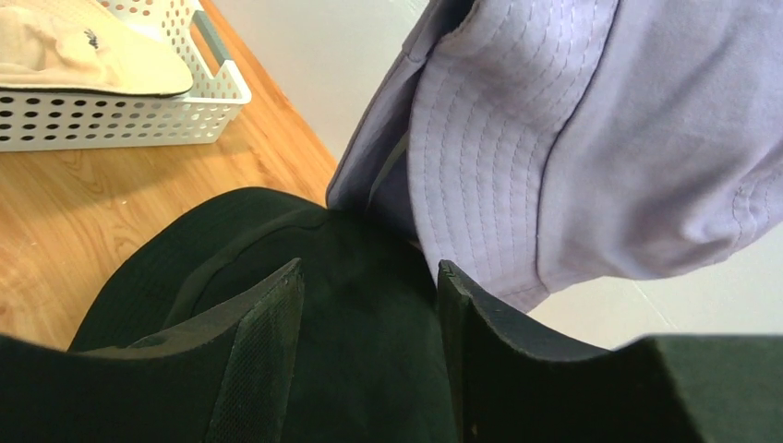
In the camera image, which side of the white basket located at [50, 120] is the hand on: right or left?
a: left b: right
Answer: b
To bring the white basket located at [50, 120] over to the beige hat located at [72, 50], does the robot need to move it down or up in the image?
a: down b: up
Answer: b
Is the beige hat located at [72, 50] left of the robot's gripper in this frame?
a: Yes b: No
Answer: a
